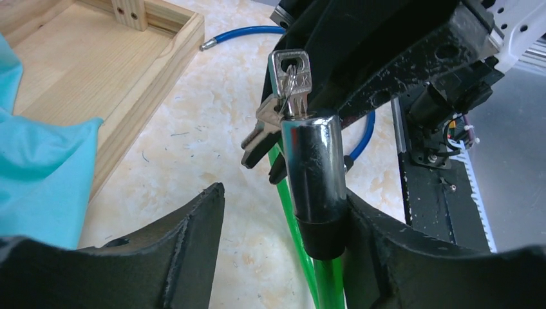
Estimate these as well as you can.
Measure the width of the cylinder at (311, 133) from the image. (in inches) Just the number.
0.8
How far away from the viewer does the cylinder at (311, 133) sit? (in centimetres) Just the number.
9.4
